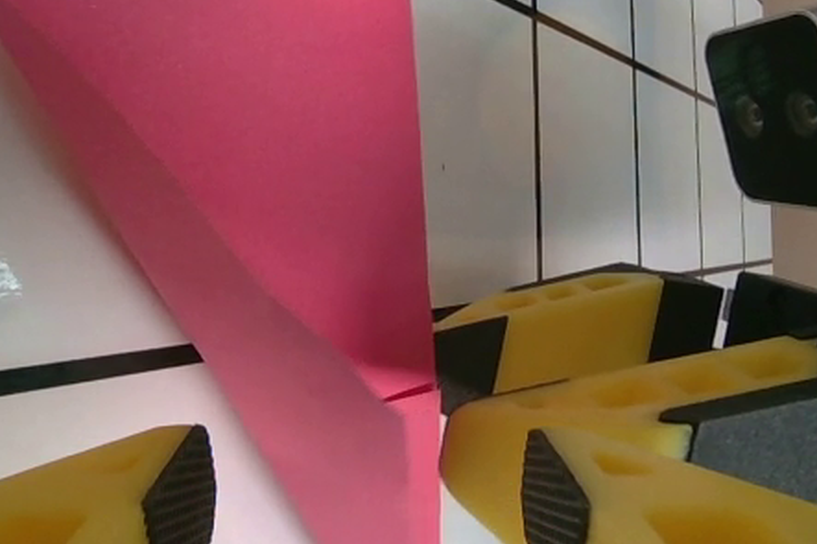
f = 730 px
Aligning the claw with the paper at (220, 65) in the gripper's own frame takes 0.026 m to the left and 0.036 m up.
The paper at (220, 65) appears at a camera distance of 0.126 m.
